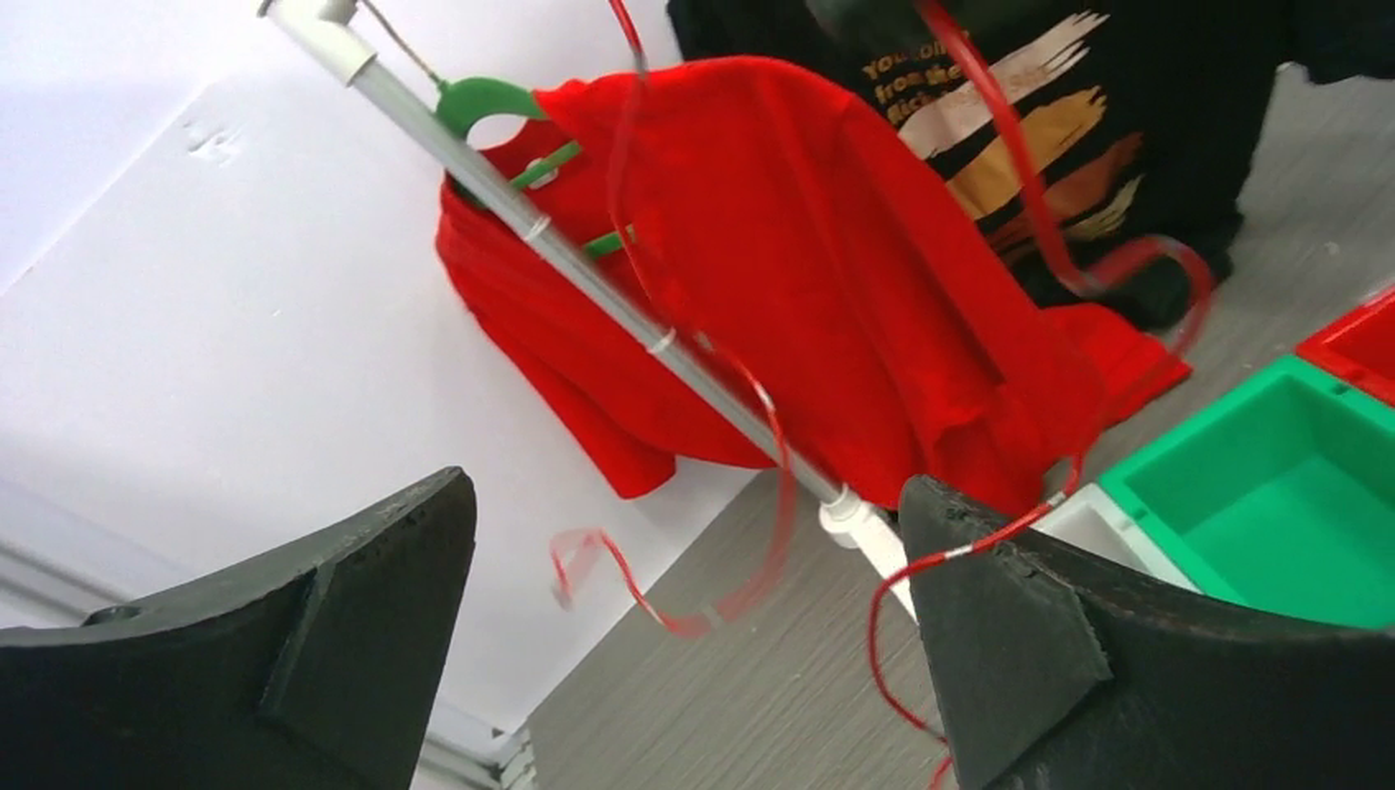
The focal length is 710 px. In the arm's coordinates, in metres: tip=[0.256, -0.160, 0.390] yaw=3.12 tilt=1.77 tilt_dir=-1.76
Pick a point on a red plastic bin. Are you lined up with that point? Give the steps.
Red plastic bin: pixel (1349, 349)
Where the gripper would land if it went straight down: below the picture
Offset right in the picture: about 0.210 m
Offset up in the picture: about 0.211 m
Picture right, in the arm's axes = (cos(yaw), sin(yaw)) = (cos(3.12), sin(3.12)) = (-1.000, 0.022)
Picture up, in the arm's axes = (-sin(yaw), cos(yaw)) = (-0.022, -1.000)
Move = offset right * picture right + offset up * picture up = 0.210 * (-1.000, 0.022) + 0.211 * (-0.022, -1.000) = (-0.215, -0.206) m
Target = tip + move = (0.256, -0.160) + (-0.215, -0.206) = (0.041, -0.366) m
Distance to move = sqrt((-0.215)^2 + (-0.206)^2) = 0.298 m
Lined up (within 0.02 m)? 0.298 >= 0.02, so no
